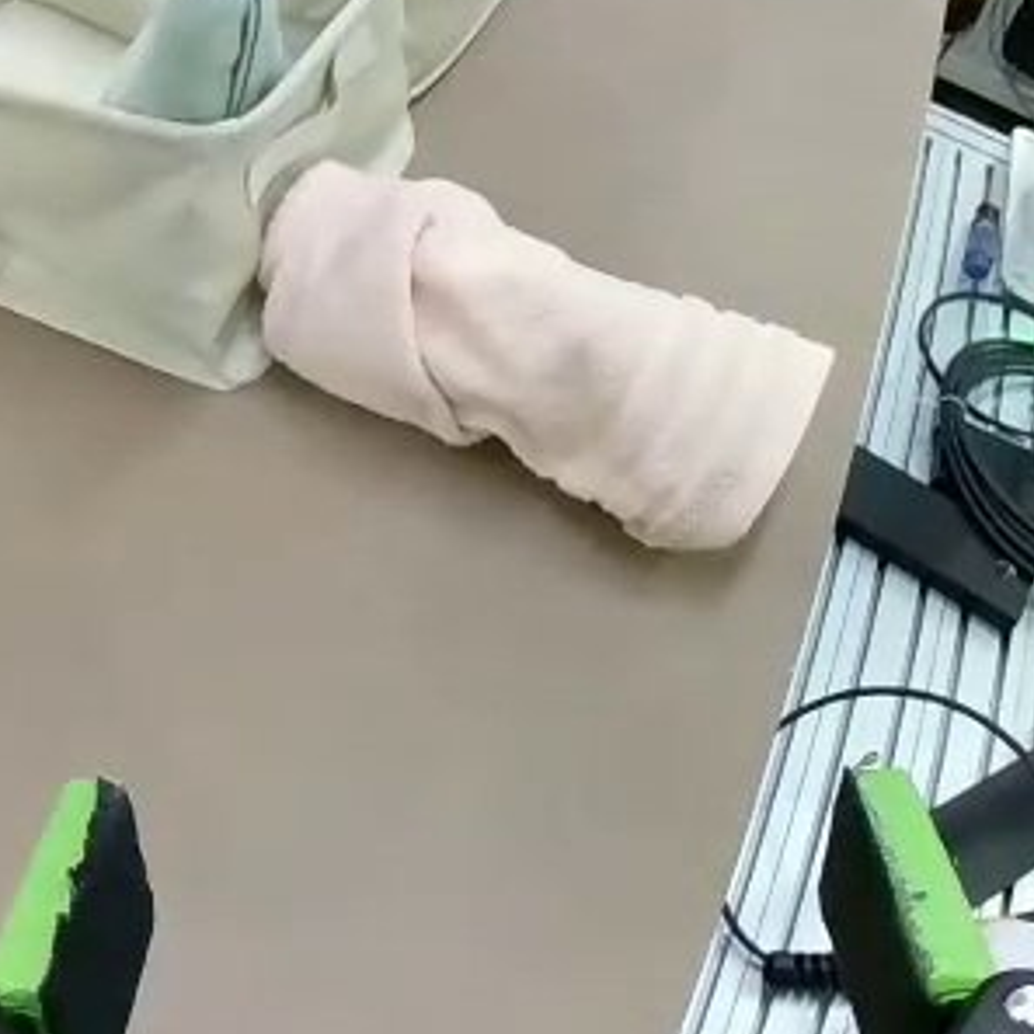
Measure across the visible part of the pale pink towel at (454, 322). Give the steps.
Physical size ≈ 23.7 cm
Opposite edges: (263, 240), (787, 467)
Size in the image = √((787 - 263)² + (467 - 240)²) = 571 px
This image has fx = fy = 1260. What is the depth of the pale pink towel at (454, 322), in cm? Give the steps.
Depth = focal length × physical size / size in the image = 1260 × 23.7 / 571 = 52.3 cm
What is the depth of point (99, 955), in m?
0.117
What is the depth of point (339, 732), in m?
0.463
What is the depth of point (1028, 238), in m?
0.939
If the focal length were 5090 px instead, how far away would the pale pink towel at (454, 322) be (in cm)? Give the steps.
Depth = focal length × physical size / size in the image = 5090 × 23.7 / 571 = 211.3 cm
